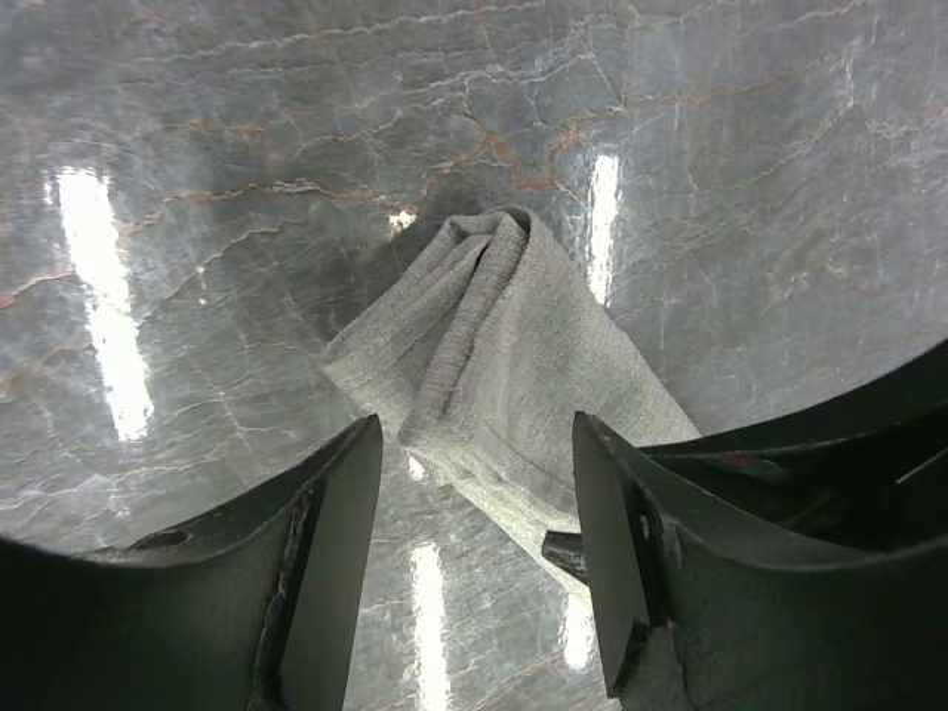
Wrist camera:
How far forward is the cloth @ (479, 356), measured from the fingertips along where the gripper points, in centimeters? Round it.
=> Counting only the direction the gripper points, the cloth @ (479, 356) is ahead of the jaw tips by 3 cm.
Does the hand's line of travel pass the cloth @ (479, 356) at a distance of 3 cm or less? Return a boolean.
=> true
